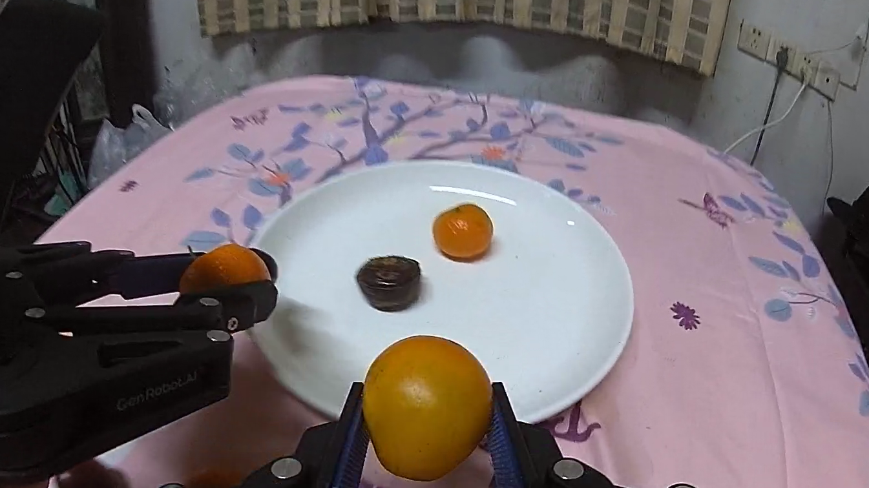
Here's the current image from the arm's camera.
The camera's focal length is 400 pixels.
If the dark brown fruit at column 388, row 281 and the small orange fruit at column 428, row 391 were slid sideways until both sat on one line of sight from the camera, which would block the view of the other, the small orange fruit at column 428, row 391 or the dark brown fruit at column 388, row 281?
The small orange fruit

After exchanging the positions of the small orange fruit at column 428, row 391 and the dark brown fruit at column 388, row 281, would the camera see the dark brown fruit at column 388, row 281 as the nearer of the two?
Yes

